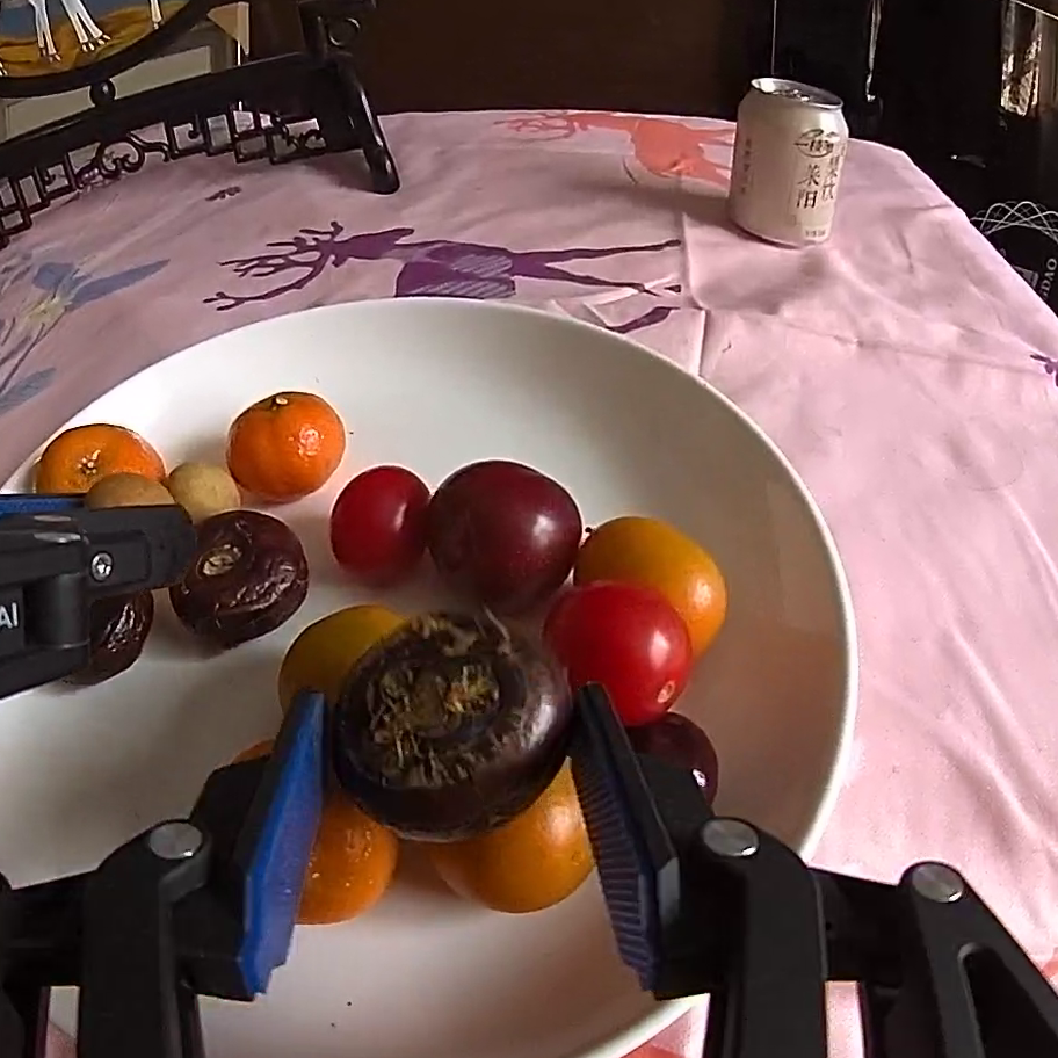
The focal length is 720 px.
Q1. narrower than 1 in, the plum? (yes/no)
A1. No

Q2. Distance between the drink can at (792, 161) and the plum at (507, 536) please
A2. Best guess: 11.7 in.

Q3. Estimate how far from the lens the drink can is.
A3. 12.5 in from the camera.

